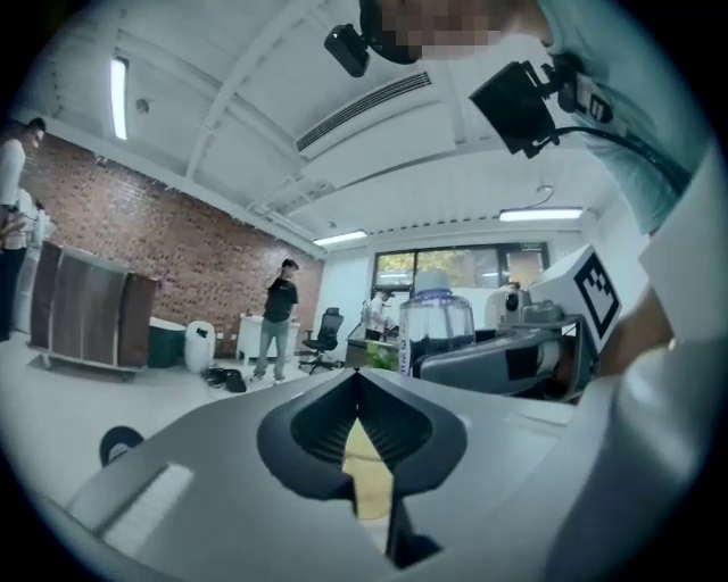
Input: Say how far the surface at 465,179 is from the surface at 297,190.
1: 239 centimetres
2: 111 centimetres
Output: 1
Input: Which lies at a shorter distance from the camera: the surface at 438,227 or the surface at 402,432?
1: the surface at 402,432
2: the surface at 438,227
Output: 1
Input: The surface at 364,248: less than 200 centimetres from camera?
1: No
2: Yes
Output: 1
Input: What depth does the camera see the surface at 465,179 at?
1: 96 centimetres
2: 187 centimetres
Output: 2
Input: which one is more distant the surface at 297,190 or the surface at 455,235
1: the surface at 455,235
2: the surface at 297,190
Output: 1
